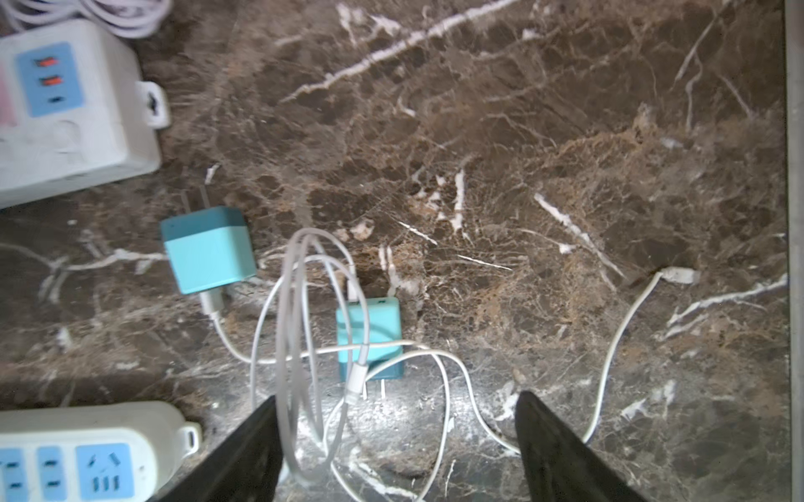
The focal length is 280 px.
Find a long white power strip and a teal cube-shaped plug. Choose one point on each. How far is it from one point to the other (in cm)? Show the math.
Long white power strip: at (107, 452), depth ≈ 17.3 cm
Teal cube-shaped plug: at (207, 243), depth ≈ 17.3 cm
Difference across the image ≈ 13.6 cm
Depth difference = 17.3 − 17.3 = 0.0 cm
Distance = √(difference across the image² + depth difference²) = √(13.6² + 0.0²) = 13.6 cm
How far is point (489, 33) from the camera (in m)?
0.191
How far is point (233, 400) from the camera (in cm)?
20.3
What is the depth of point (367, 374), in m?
0.182
